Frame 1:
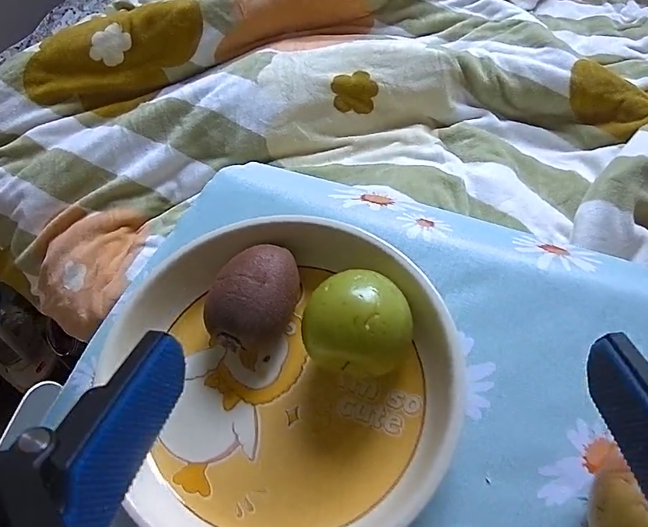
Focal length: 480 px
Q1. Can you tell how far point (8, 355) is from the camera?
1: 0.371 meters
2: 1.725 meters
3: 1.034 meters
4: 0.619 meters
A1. 3: 1.034 meters

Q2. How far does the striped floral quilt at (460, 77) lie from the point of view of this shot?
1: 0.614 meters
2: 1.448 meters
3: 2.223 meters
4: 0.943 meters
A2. 1: 0.614 meters

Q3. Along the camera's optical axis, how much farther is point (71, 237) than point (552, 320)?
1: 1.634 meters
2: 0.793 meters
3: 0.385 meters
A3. 3: 0.385 meters

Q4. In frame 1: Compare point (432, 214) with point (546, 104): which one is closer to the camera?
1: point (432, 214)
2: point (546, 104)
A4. 1: point (432, 214)

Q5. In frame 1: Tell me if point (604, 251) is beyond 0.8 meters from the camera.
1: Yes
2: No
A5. 2: No

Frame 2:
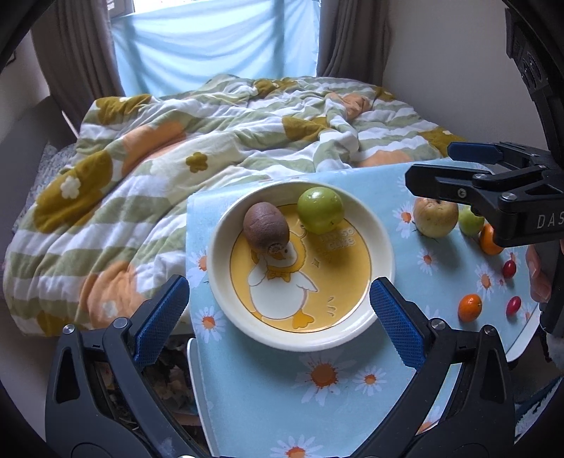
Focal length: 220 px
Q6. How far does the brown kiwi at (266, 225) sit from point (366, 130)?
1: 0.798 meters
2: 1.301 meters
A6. 1: 0.798 meters

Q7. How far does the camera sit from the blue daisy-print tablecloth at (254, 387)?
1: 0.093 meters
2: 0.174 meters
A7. 2: 0.174 meters

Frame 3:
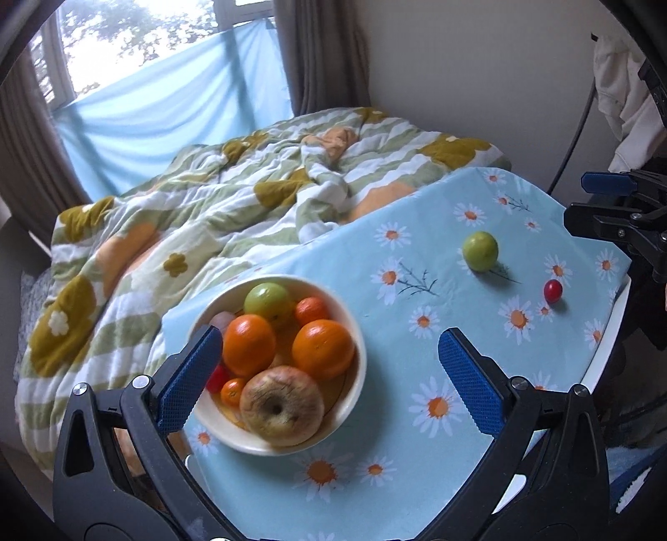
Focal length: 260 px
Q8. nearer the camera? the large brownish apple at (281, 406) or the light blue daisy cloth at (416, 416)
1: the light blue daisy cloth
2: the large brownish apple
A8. 2: the large brownish apple

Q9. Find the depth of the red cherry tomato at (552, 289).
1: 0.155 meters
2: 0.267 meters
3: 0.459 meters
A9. 2: 0.267 meters

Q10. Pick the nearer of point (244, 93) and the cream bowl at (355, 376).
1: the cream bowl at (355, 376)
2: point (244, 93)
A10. 1: the cream bowl at (355, 376)

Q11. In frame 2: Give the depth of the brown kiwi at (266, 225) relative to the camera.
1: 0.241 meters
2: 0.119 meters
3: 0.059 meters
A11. 1: 0.241 meters

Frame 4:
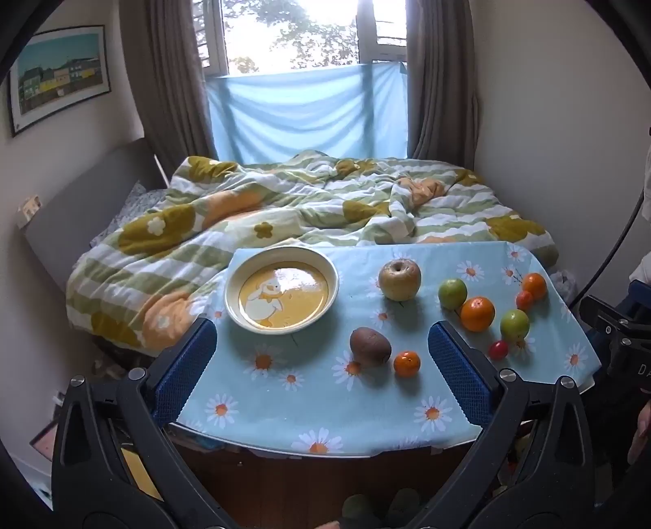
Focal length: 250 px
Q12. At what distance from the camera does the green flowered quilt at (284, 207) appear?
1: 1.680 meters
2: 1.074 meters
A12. 2: 1.074 meters

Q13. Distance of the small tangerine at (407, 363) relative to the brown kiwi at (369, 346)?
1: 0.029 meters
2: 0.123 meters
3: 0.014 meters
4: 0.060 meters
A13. 4: 0.060 meters

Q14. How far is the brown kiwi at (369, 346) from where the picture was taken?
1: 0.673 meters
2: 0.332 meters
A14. 2: 0.332 meters

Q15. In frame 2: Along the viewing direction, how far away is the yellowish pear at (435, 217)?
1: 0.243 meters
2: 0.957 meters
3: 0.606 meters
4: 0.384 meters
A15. 1: 0.243 meters

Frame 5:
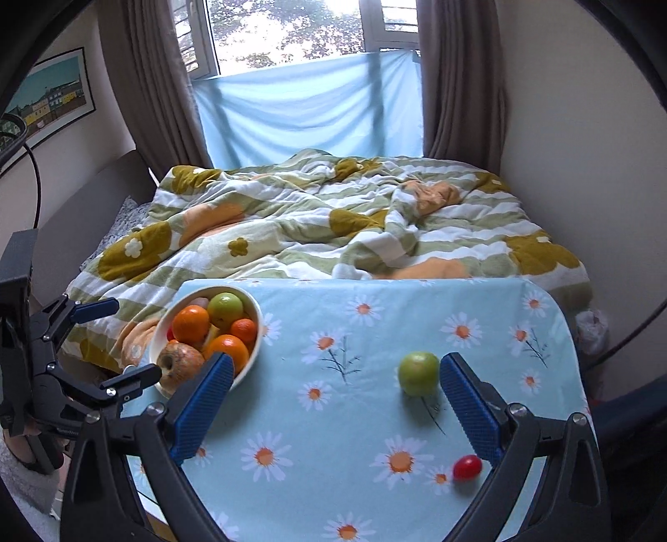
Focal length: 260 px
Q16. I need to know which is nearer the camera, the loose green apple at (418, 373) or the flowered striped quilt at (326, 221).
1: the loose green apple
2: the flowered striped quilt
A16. 1: the loose green apple

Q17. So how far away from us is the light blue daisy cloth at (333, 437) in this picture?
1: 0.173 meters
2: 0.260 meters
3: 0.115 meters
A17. 2: 0.260 meters

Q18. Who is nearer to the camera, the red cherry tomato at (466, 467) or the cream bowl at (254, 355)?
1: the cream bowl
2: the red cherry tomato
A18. 2: the red cherry tomato

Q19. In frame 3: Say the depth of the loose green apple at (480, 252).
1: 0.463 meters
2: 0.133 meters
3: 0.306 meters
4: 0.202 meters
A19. 3: 0.306 meters

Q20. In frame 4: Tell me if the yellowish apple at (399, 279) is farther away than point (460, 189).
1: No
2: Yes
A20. 1: No

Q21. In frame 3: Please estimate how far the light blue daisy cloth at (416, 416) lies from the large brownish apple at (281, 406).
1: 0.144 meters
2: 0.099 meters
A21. 1: 0.144 meters

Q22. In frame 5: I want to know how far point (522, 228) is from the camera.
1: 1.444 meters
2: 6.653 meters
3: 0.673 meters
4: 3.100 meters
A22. 3: 0.673 meters

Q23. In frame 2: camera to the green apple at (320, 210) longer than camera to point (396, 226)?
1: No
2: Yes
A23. 1: No

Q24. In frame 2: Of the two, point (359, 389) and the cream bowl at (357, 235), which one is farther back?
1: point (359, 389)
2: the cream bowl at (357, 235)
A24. 2: the cream bowl at (357, 235)

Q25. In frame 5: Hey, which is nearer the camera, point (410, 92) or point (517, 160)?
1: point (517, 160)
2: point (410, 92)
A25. 1: point (517, 160)

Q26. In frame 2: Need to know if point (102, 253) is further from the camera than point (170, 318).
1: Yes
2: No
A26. 1: Yes

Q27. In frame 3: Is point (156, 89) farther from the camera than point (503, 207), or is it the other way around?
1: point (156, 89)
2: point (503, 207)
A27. 1: point (156, 89)

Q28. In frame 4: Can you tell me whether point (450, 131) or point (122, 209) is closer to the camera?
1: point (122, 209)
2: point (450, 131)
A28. 1: point (122, 209)

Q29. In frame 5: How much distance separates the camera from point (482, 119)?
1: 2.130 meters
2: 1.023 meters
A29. 2: 1.023 meters

